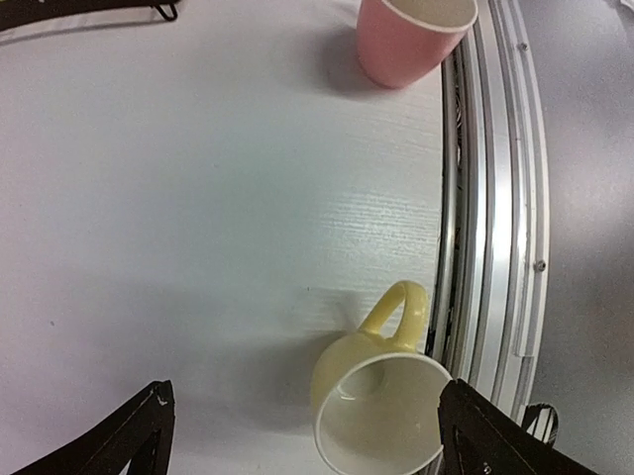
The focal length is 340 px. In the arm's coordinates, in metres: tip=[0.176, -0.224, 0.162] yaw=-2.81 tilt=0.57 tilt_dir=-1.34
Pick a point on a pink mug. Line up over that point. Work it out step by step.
Pink mug: pixel (406, 37)
Going straight down, the gripper lands at: (293, 326)
Gap right in the picture ≈ 0.073 m
Gap up in the picture ≈ 0.200 m
Picture right, in the arm's axes = (cos(yaw), sin(yaw)) = (cos(-2.81), sin(-2.81)) = (-0.946, -0.326)
Picture up, in the arm's axes = (-sin(yaw), cos(yaw)) = (0.326, -0.946)
Move = gap right × picture right + gap up × picture up = 0.073 × (-0.946, -0.326) + 0.200 × (0.326, -0.946) = (-0.004, -0.213) m
Goal = tip + move = (0.176, -0.224) + (-0.004, -0.213) = (0.172, -0.437) m
Distance to move = √((-0.004)² + (-0.213)²) = 0.213 m
Lined up already (within 0.02 m)? 0.213 ≥ 0.02, so no
